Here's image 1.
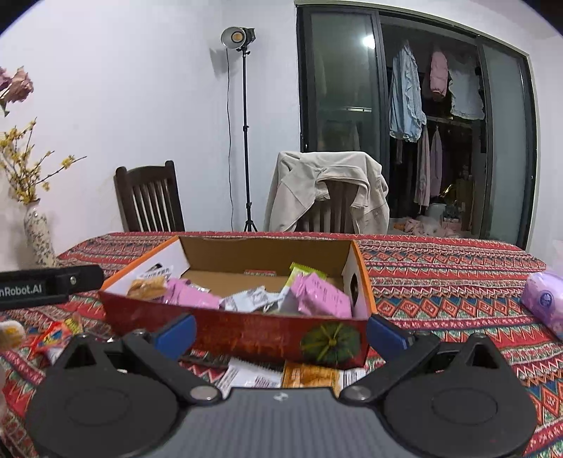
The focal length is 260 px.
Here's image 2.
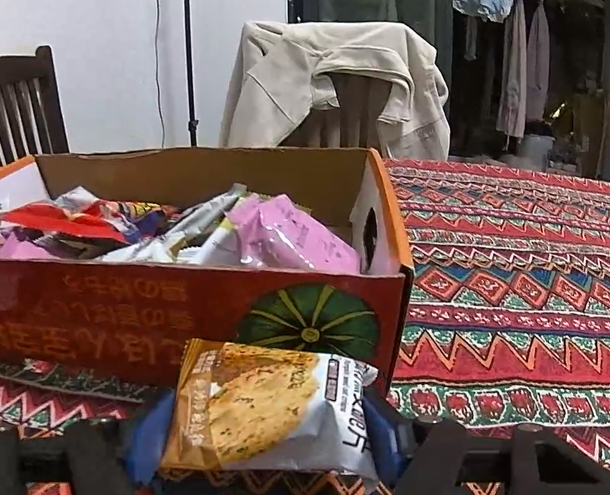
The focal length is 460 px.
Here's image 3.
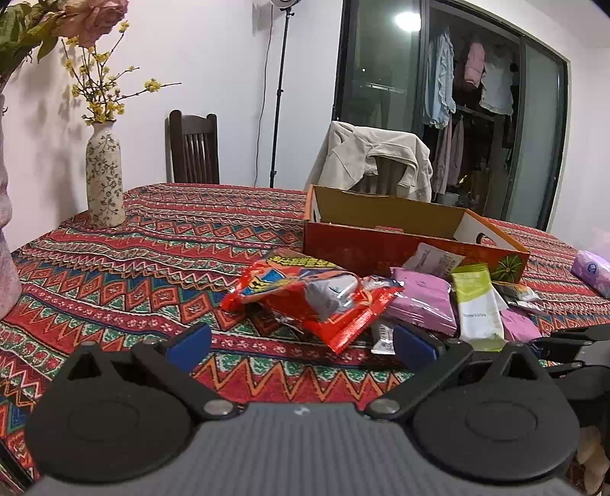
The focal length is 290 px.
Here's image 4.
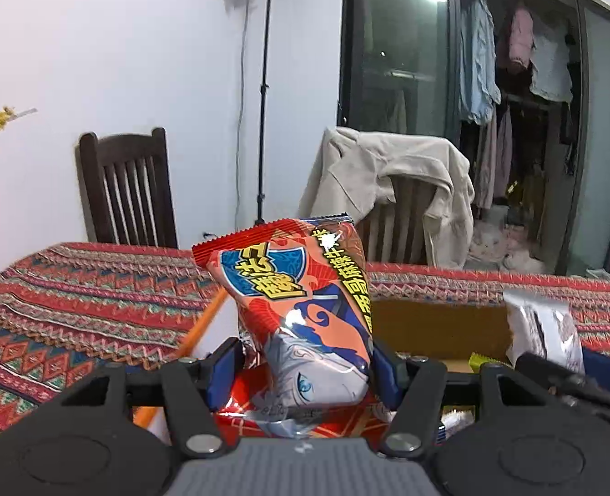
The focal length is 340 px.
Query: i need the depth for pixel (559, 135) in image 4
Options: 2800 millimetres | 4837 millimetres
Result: 2800 millimetres
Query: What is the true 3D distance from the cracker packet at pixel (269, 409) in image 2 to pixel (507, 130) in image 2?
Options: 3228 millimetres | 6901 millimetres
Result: 3228 millimetres
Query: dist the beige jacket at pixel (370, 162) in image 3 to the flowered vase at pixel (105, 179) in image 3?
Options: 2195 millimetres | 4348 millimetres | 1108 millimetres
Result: 1108 millimetres
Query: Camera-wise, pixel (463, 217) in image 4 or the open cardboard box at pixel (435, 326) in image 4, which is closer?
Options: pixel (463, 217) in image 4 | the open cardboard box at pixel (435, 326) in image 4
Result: the open cardboard box at pixel (435, 326) in image 4
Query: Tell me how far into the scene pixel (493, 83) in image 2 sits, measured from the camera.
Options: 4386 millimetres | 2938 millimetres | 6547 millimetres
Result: 2938 millimetres
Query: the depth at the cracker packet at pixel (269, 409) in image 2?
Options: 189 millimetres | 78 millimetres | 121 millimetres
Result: 121 millimetres
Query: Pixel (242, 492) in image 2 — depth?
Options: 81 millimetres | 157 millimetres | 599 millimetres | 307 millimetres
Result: 157 millimetres
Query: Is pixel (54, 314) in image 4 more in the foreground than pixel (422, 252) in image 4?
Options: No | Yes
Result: Yes
